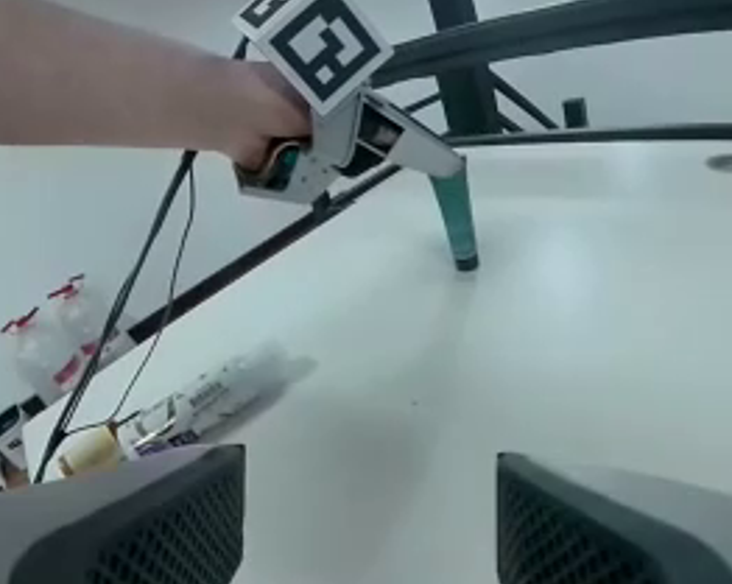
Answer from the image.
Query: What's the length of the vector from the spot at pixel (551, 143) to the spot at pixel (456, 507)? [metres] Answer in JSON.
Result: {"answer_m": 0.614}
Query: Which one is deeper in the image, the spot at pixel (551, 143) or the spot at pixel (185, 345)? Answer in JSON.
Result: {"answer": "spot at pixel (551, 143)"}
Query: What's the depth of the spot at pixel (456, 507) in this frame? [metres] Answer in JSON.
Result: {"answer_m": 0.212}
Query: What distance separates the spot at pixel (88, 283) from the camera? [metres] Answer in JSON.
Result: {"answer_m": 2.063}
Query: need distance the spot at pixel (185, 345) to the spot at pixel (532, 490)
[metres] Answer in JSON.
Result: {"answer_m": 0.438}
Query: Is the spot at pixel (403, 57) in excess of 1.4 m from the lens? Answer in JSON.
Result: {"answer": false}
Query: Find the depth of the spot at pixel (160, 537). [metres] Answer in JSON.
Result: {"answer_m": 0.073}
